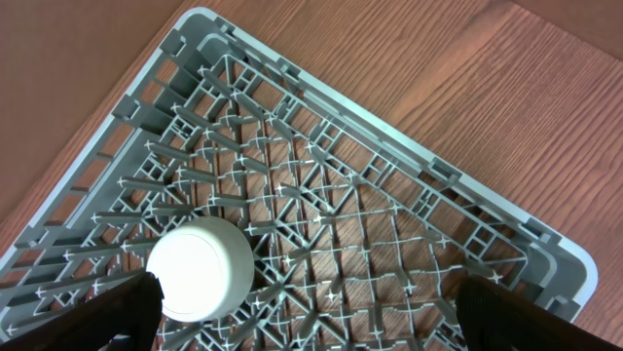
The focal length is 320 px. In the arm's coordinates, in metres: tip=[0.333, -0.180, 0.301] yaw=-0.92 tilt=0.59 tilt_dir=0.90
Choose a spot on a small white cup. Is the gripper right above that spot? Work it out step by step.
Small white cup: at (200, 262)
Where the gripper would land: (348, 236)
Error right in the picture ≈ -0.150 m
Error up in the picture ≈ -0.025 m
Picture right, in the arm's axes = (cos(yaw), sin(yaw)) = (cos(-0.92), sin(-0.92)) = (0.606, -0.796)
Picture up, in the arm's axes = (-sin(yaw), cos(yaw)) = (0.796, 0.606)
Move = error right × picture right + error up × picture up = -0.150 × (0.606, -0.796) + (-0.025) × (0.796, 0.606) = (-0.111, 0.104) m
Target = tip + move = (0.333, -0.180) + (-0.111, 0.104) = (0.222, -0.076) m
Distance to move = √((-0.111)² + 0.104²) = 0.152 m
Lined up (within 0.02 m)? 0.152 ≥ 0.02, so no
